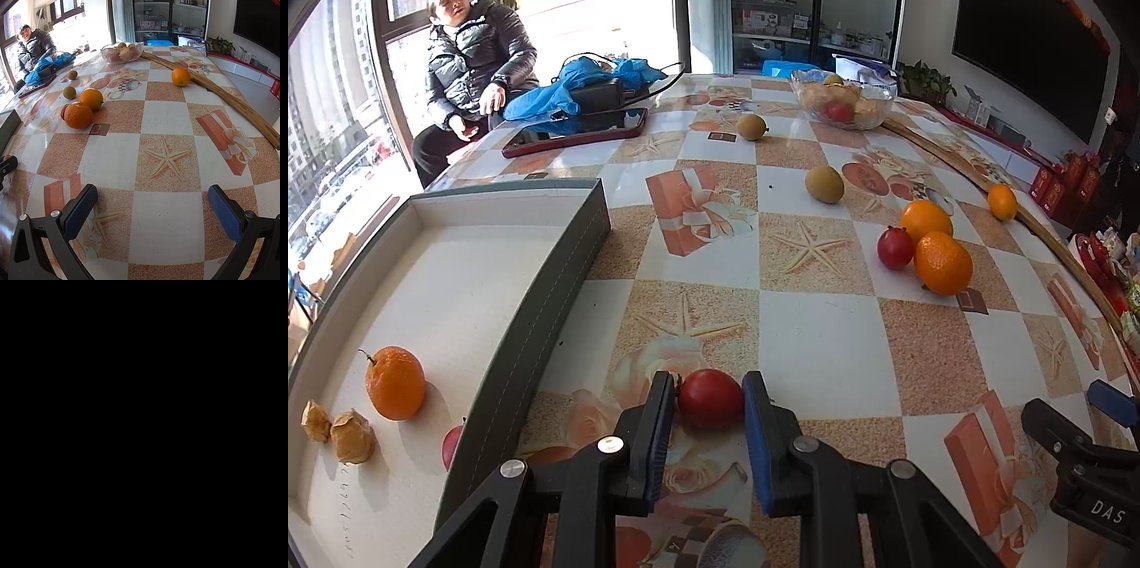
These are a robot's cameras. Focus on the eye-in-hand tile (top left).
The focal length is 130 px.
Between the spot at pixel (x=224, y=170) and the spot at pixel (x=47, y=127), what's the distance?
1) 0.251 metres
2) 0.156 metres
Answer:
1
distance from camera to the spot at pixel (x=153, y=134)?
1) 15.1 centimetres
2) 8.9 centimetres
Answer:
1
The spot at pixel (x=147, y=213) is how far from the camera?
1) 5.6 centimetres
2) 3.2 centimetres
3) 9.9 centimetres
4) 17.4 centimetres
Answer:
3
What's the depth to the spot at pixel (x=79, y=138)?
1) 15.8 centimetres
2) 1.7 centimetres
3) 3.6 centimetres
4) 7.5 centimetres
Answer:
1
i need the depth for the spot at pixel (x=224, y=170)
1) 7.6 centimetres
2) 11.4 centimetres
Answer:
2
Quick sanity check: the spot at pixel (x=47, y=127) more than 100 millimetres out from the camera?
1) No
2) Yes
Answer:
2
